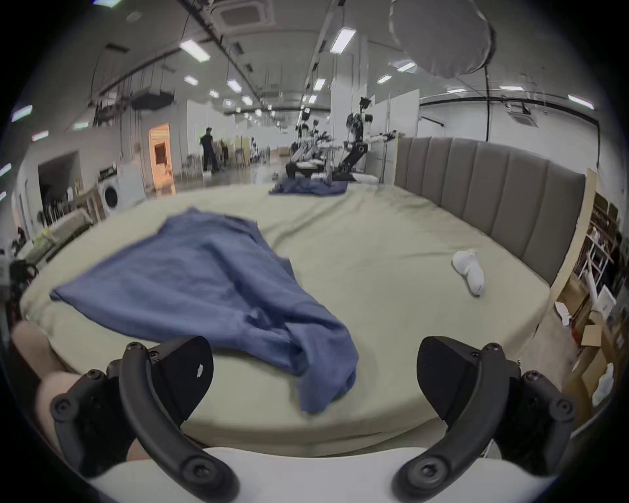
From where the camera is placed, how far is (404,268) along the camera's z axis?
13.03 inches

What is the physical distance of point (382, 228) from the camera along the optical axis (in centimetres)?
48.6

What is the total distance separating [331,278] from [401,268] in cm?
14.0

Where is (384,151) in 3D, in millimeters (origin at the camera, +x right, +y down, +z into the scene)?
(1368, -1961, 3125)

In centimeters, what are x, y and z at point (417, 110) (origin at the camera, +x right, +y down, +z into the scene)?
(147.1, -200.7, 187.7)

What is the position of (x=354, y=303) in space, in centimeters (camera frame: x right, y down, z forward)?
(5.7, 7.3, 25.5)

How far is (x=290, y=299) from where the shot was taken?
203 mm

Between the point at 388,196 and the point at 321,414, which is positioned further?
the point at 388,196

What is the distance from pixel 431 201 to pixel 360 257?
27.75 inches

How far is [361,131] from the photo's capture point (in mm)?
2215

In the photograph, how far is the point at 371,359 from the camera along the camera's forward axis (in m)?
0.179

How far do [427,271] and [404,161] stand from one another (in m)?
0.969

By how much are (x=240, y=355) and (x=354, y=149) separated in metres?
2.837

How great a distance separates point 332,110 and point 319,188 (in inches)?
239.84

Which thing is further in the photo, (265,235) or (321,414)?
(265,235)

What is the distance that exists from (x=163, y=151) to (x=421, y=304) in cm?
861.2

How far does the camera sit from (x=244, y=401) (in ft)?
0.433

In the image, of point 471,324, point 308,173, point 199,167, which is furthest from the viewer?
point 199,167

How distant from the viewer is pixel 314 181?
0.839 metres

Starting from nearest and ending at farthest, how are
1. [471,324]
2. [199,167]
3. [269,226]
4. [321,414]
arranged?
[321,414] → [471,324] → [269,226] → [199,167]

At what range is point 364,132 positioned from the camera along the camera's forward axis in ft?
7.166

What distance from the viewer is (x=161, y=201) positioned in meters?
0.811
